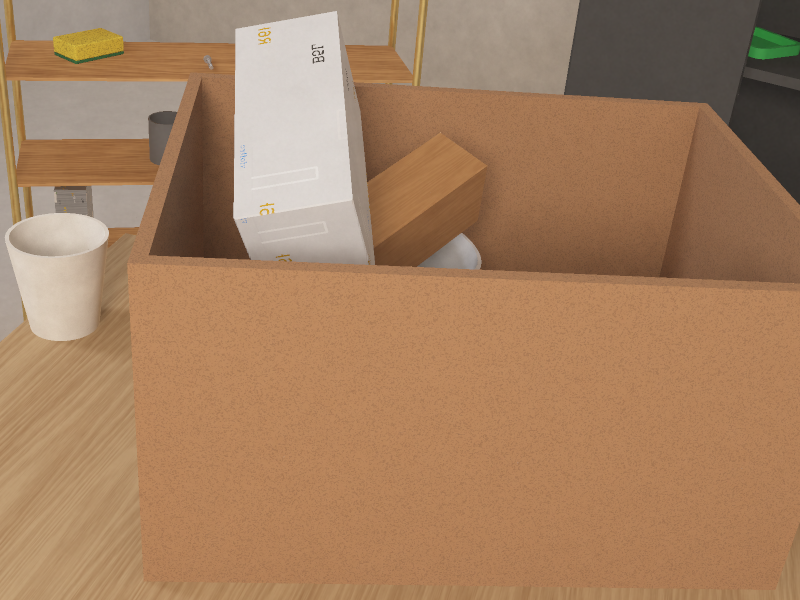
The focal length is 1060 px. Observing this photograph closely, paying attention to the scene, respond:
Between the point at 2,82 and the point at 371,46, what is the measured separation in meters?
0.772

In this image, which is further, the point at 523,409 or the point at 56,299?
the point at 56,299

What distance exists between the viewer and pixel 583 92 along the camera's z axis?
1760 mm

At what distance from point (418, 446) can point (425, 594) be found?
0.361 ft

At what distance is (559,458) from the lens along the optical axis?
24.22 inches

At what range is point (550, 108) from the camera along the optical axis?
2.670ft

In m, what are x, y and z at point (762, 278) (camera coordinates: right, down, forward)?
(0.239, -0.014, 0.698)

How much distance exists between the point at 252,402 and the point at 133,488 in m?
0.181

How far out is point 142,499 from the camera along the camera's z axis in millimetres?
611

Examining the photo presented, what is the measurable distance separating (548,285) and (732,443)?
160 millimetres

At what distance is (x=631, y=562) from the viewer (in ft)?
2.169

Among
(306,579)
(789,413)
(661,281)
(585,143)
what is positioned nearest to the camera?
(661,281)

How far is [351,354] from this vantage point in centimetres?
56.9

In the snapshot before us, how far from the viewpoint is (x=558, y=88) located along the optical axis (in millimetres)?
3431

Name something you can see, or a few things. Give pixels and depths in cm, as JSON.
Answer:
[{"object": "cup", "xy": [60, 280], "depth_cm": 82.3}, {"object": "block", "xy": [424, 201], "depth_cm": 70.7}]

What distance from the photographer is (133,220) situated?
2905 millimetres

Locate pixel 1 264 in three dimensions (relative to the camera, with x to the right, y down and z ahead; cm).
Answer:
(-99.4, -8.9, 263.8)

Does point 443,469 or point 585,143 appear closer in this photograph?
point 443,469
